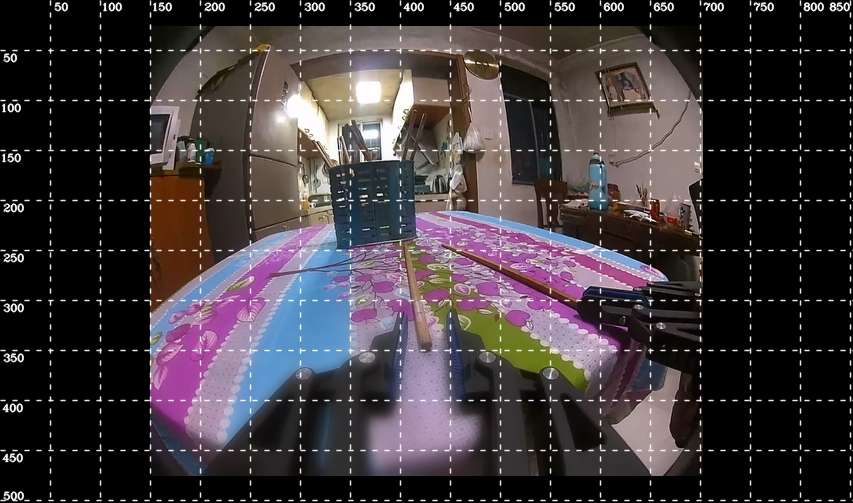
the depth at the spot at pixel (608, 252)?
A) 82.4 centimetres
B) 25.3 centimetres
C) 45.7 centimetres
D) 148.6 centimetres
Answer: B)
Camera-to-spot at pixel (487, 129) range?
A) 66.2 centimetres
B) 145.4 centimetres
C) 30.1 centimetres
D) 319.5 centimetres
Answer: B)
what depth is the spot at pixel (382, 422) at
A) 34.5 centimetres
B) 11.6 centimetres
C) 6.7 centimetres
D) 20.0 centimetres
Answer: C)
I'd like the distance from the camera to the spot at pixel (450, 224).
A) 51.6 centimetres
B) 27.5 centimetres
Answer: A)
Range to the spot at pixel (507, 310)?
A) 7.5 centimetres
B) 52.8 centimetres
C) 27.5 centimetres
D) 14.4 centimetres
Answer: D)
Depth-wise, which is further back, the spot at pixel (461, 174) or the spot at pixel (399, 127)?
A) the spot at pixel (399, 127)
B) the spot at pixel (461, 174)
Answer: A)
